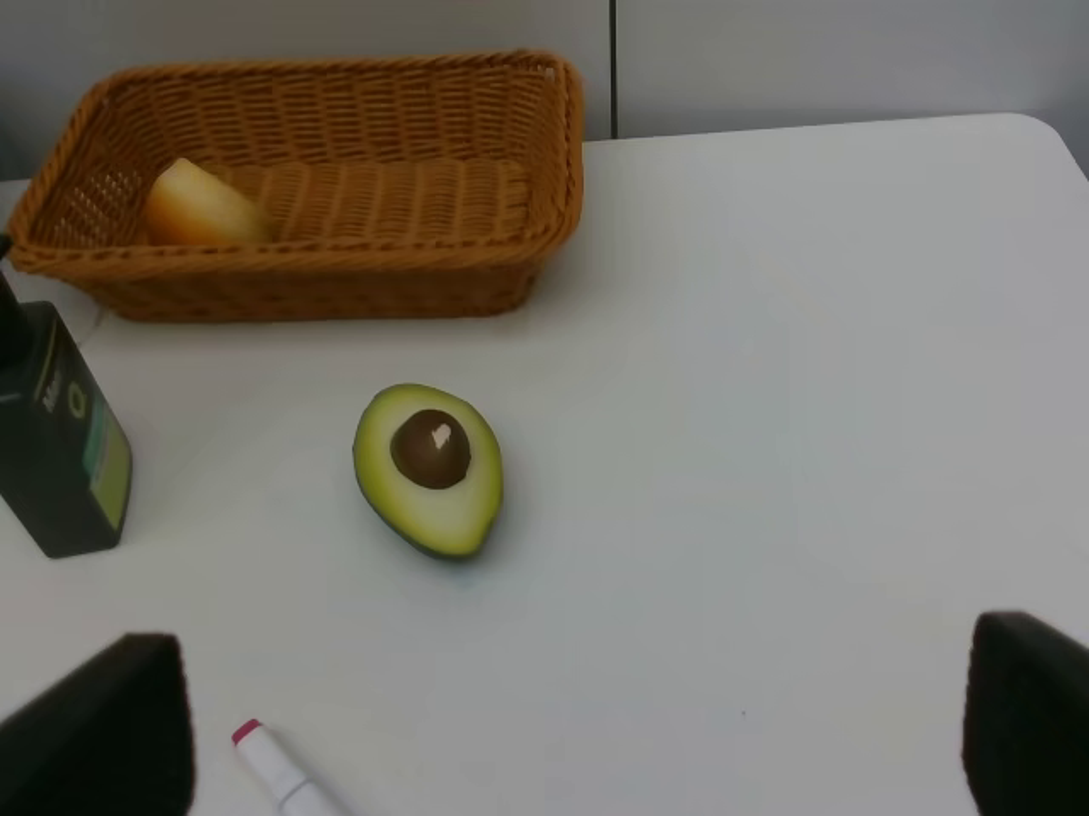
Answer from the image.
In terms of distance from the camera, is the tan basket at pixel [417, 179] closer or farther than the bottle? Answer in JSON.
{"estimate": "farther"}
Check this for me: is the halved avocado wider than 50 mm? Answer in JSON.
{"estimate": true}
For moving the bottle to the tan basket at pixel [417, 179], state the direction in the image: up or down. Answer in JSON.
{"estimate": "up"}
In this photo, with respect to the tan basket at pixel [417, 179], does the bottle appear left or right? Answer in JSON.
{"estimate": "left"}
Considering the location of the halved avocado at pixel [429, 459], what displacement along the camera's left/right, up/down and forward/back would the bottle at pixel [65, 454] need to reach it? Use mm. Use signs: + is left and up and forward. Answer in JSON.
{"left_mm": -147, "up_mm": -3, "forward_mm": 15}
